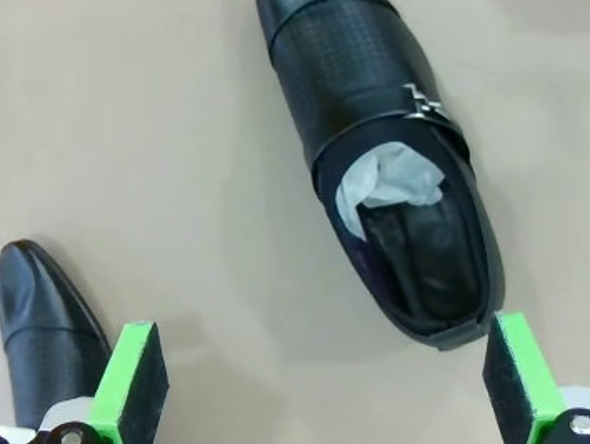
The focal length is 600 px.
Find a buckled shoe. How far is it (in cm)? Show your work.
Position in the image: (359, 60)
Edges: (306, 159), (448, 111)
Apparent size = sqrt((448 - 306)**2 + (159 - 111)**2) = 150 px
Real size ~ 7.8 cm
Distance from the camera = focal length * real size / apparent size = 600 * 7.8 / 150 = 31.2 cm
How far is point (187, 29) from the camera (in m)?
0.416
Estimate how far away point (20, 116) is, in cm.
44.2
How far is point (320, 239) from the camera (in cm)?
39.2
